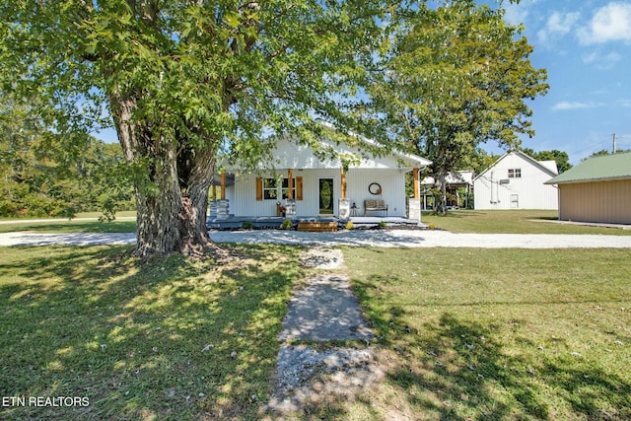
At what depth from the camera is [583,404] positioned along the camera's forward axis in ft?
7.33

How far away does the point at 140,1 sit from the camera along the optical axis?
17.5ft

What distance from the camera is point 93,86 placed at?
18.3ft

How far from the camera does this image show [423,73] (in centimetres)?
598

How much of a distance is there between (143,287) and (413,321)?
4.19 metres

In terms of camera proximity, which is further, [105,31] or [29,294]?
[29,294]

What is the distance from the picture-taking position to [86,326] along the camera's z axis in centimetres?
354

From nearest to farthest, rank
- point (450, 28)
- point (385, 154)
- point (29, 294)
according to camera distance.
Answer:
point (29, 294)
point (450, 28)
point (385, 154)

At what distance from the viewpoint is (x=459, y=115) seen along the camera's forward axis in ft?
64.1

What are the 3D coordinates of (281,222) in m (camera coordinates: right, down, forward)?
(-1.61, 0.56, 14.45)

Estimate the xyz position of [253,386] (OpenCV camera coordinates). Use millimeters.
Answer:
(-487, 1395, 2418)

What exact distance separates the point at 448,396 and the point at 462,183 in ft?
122

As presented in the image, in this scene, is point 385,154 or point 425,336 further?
point 385,154

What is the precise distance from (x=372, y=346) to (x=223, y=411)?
1.53 metres

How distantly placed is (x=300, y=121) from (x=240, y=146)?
2.11m

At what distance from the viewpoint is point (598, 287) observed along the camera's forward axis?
495 centimetres

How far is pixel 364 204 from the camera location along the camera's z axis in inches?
685

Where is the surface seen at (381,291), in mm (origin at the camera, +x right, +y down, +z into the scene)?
(1051, 1296, 4906)

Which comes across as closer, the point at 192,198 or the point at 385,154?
the point at 192,198

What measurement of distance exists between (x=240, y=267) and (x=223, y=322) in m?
2.66

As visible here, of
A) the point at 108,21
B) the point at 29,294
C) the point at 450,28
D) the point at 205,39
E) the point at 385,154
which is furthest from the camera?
the point at 385,154

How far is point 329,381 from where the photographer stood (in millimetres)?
2510

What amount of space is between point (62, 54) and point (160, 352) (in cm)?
417
